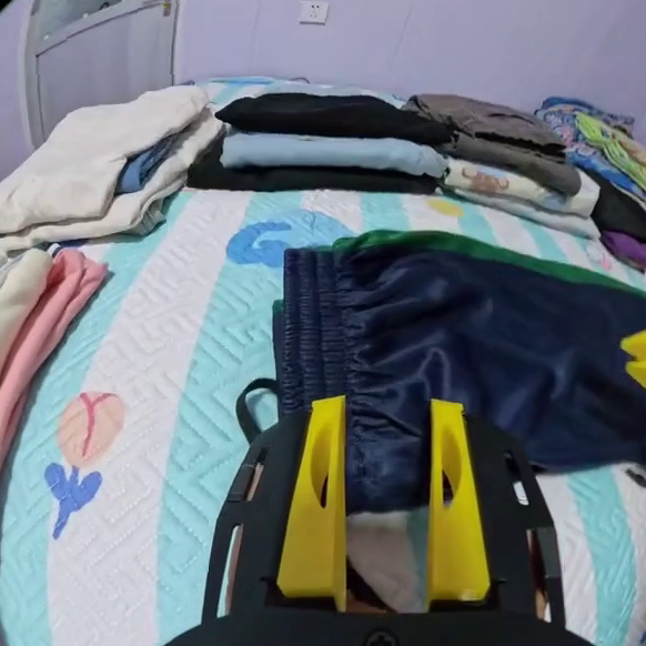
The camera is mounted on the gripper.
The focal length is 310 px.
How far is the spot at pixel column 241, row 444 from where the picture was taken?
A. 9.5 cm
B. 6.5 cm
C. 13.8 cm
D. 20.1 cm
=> D
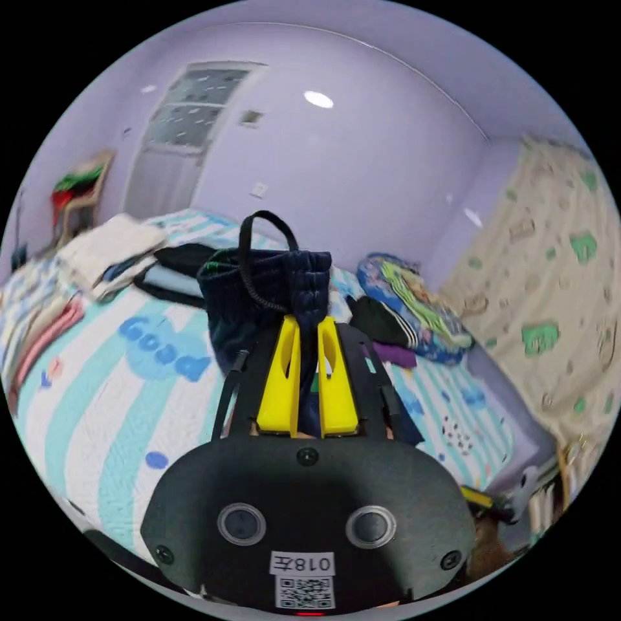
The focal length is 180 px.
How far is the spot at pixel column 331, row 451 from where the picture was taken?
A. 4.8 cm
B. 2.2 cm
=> A
